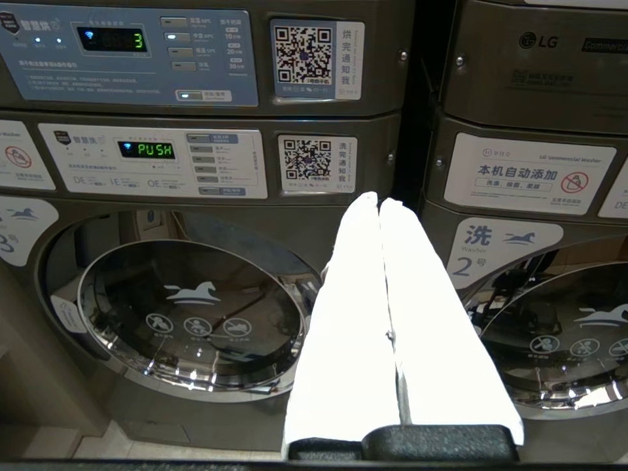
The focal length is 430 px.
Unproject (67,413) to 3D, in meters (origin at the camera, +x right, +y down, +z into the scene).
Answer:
(-0.645, 0.467, 1.146)

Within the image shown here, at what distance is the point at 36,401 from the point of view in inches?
44.11

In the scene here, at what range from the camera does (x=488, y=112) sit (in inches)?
19.56

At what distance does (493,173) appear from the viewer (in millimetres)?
548

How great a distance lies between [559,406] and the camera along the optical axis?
0.858 metres

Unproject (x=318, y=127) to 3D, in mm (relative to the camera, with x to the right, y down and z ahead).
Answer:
(5, -135, 534)

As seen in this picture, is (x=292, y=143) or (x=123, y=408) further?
(x=123, y=408)

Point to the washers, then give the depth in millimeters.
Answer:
(188, 314), 820 millimeters

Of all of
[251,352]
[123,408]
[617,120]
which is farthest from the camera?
[123,408]

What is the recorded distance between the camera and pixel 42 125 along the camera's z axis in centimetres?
55.6

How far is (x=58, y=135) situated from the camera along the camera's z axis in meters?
0.564

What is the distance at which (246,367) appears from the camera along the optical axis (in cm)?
91.6

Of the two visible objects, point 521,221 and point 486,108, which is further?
point 521,221

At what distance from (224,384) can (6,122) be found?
0.629m

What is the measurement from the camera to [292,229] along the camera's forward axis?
0.648 metres

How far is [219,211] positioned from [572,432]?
0.938 m

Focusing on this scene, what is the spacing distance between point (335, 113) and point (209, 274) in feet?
1.232

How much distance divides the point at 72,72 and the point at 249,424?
2.788 feet
